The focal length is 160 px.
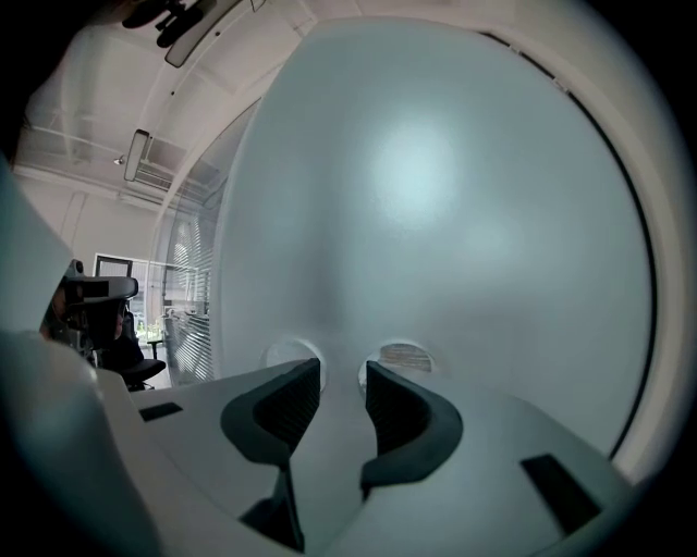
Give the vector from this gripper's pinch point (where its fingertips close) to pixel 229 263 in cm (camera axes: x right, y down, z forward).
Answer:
(-41.4, -10.8, 40.5)

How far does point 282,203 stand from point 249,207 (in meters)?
0.17

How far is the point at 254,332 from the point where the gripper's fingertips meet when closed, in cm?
44.0

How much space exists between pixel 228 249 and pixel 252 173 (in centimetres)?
31.2

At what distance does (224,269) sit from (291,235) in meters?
0.32

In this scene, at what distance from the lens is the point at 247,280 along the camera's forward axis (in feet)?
1.53

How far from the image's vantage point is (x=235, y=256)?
50.1cm

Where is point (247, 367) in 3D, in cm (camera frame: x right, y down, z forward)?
(-31.5, 27.7, 43.6)

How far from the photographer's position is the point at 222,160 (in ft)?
2.28

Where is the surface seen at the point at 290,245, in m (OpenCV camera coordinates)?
(-0.150, -0.089, 0.411)

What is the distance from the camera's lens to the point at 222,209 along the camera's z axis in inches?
22.13

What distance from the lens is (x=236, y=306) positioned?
477mm

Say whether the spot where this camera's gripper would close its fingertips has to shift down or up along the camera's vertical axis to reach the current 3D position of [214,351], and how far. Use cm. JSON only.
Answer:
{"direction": "down", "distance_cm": 22.8}

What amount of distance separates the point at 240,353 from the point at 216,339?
150mm

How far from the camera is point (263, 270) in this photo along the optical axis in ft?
1.45

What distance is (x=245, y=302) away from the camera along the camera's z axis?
0.46m

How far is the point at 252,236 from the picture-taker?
47.7cm

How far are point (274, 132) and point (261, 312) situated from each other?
0.71 meters

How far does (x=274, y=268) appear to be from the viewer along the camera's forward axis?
0.42 m

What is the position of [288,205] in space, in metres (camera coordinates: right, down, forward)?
(-0.169, -0.210, 0.428)

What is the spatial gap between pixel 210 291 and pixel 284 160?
0.55m
